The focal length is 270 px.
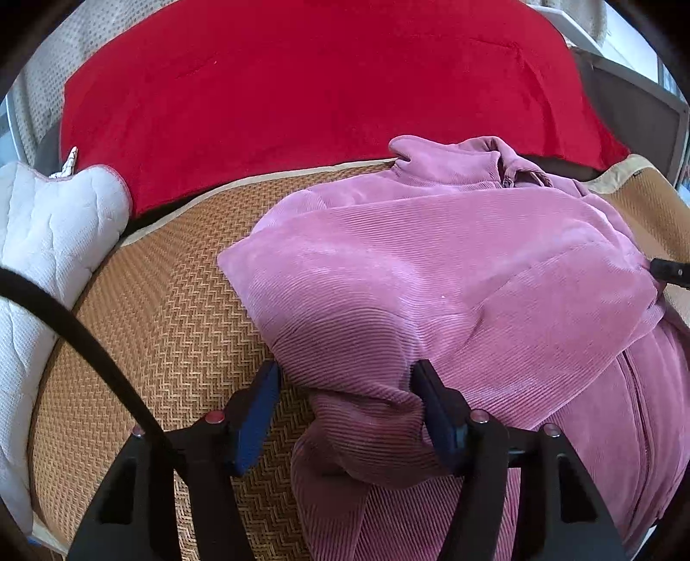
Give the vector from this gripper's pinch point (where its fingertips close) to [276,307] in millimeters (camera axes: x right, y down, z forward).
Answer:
(-33, -28, 0)

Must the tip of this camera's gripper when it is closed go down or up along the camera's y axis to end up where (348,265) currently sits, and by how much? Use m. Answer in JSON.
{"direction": "up", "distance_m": 0.051}

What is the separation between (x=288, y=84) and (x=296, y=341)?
335mm

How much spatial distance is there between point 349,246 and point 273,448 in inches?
4.71

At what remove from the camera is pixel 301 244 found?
155 millimetres

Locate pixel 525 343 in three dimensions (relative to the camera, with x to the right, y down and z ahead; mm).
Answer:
(99, 26, 118)

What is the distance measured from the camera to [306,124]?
0.996 feet

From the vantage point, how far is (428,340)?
130 mm

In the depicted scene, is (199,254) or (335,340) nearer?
(335,340)

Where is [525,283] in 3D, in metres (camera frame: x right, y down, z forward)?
(0.118, -0.008, 0.142)

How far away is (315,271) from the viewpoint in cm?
13.8

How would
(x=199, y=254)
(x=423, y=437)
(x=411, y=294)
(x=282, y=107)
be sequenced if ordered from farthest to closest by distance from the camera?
(x=282, y=107) > (x=199, y=254) > (x=411, y=294) > (x=423, y=437)

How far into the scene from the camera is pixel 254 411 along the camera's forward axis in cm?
8.6

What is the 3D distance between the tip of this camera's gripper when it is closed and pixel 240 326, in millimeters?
69

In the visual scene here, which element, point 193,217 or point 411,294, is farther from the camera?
point 193,217

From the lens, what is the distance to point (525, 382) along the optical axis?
0.103m

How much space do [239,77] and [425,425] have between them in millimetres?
408

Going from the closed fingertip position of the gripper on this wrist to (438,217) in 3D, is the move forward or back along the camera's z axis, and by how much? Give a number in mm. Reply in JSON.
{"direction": "forward", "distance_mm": 45}

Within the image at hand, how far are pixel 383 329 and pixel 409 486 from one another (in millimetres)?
73

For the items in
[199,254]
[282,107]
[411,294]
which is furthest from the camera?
[282,107]

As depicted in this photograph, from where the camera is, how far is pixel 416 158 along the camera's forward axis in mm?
245

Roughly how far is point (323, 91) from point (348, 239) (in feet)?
0.871

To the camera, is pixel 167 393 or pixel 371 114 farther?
pixel 371 114

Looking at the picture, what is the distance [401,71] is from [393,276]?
1.100 ft

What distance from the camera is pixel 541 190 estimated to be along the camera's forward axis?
0.191 metres

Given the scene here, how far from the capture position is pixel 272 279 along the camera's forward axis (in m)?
0.140

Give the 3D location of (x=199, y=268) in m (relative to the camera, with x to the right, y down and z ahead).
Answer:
(-0.112, -0.021, 0.186)
